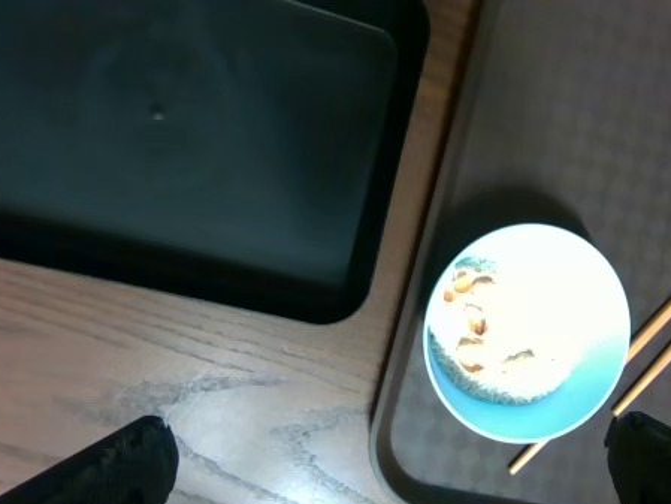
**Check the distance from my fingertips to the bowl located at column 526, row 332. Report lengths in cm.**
22.0 cm.

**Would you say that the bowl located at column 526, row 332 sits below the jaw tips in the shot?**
No.

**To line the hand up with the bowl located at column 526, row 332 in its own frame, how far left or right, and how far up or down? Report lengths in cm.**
Right by 8.5 cm, down by 9.3 cm.

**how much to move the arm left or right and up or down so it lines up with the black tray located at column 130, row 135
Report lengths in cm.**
Left by 14.3 cm, up by 2.1 cm.

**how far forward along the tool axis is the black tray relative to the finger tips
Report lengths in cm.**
20.3 cm.

